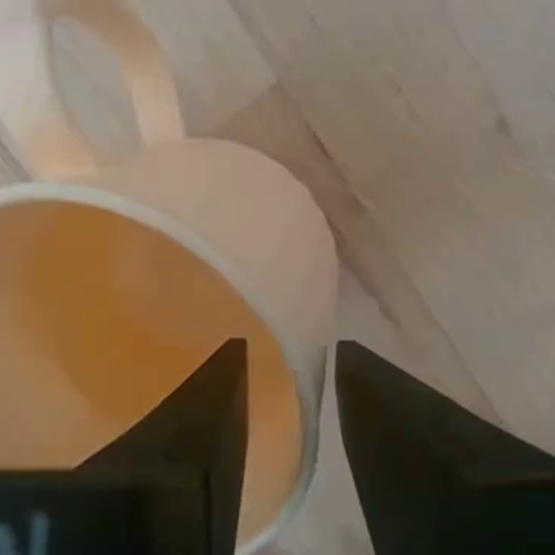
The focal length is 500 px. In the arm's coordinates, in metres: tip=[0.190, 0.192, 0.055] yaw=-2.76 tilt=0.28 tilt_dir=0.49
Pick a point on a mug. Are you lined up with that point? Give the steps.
Mug: at (119, 293)
Spot straight below the gripper: (340, 259)
Offset right in the image ≈ -0.068 m
Offset up in the image ≈ -0.009 m
Image right, in the arm's axes = (cos(yaw), sin(yaw)) = (cos(-2.76), sin(-2.76)) = (-0.928, -0.372)
Image up, in the arm's axes = (-sin(yaw), cos(yaw)) = (0.372, -0.928)
Move = offset right * image right + offset up * image up = -0.068 * (-0.928, -0.372) + (-0.009) * (0.372, -0.928) = (0.060, 0.034) m
New position = tip + move = (0.190, 0.192) + (0.060, 0.034) = (0.250, 0.226) m
Length of the move = sqrt(0.060^2 + 0.034^2) = 0.069 m
Lined up (within 0.02 m)? 0.069 >= 0.02, so no
